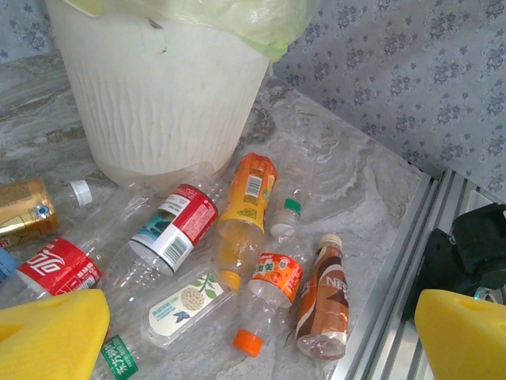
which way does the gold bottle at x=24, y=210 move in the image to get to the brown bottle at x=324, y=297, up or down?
Down.
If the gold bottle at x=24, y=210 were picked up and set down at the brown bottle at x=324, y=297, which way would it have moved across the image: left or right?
Right.
